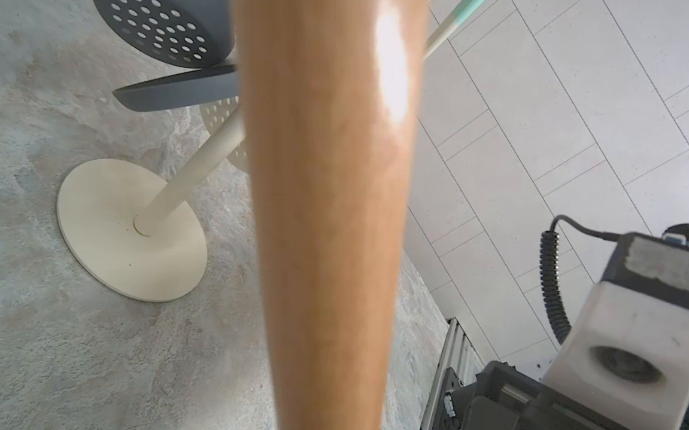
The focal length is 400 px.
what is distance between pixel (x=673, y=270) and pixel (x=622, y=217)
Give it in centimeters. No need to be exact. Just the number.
82
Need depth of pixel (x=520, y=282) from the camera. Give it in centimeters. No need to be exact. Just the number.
93
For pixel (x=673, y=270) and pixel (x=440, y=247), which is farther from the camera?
pixel (x=440, y=247)
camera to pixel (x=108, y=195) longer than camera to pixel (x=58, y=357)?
Yes
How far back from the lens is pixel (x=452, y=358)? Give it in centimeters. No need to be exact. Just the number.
80
